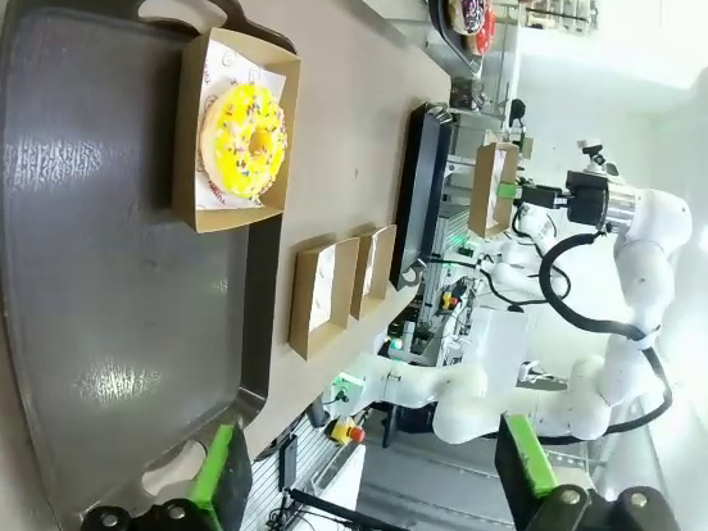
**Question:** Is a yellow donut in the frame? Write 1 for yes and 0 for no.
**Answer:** 1

